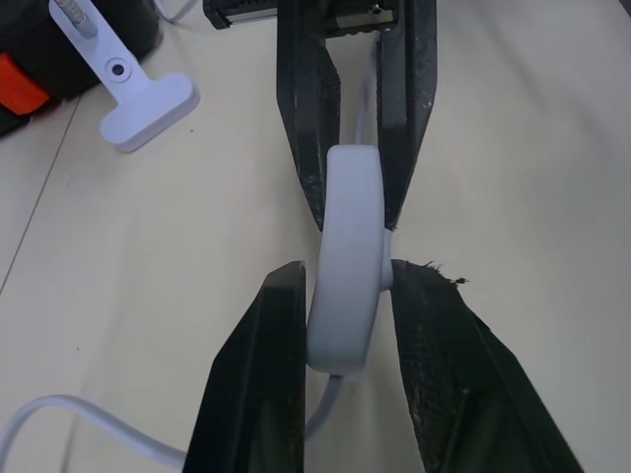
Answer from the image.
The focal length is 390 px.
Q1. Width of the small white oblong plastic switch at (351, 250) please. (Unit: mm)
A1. 14

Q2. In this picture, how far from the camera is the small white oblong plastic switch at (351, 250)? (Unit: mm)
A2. 84

